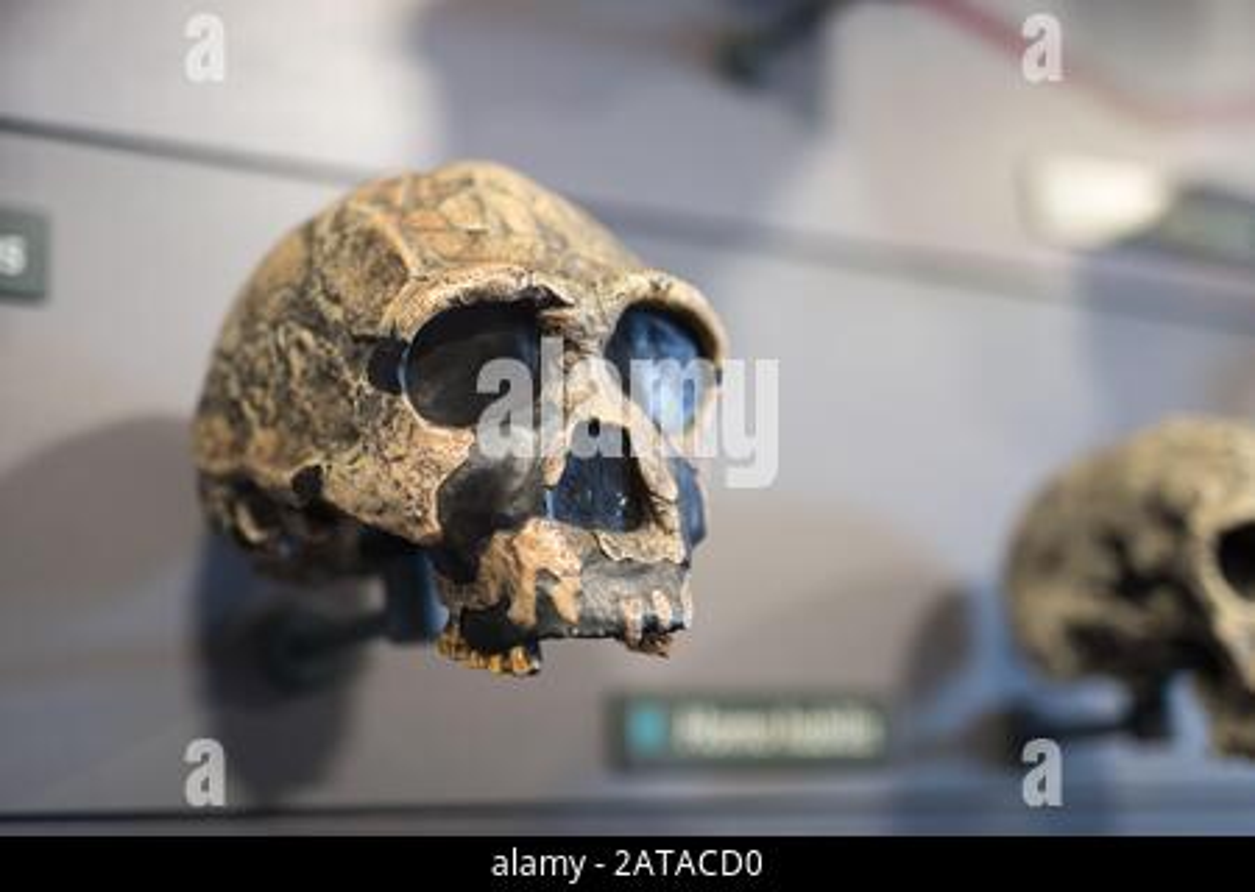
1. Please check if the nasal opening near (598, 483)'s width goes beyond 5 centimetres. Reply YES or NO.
NO
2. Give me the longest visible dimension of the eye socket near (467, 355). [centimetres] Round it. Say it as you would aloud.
four centimetres
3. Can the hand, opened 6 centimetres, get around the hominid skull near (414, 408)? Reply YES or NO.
NO
